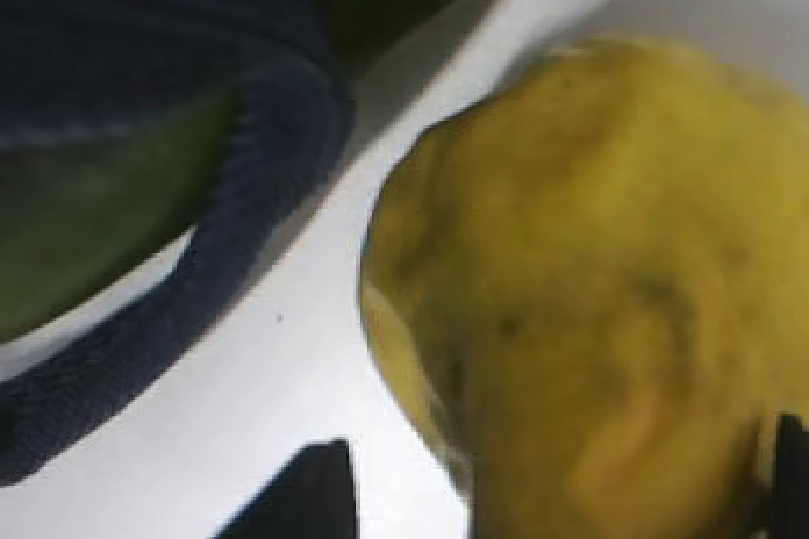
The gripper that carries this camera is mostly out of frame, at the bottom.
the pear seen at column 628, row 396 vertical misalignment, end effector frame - 1.6 centimetres up
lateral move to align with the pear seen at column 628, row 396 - 0.6 centimetres to the right
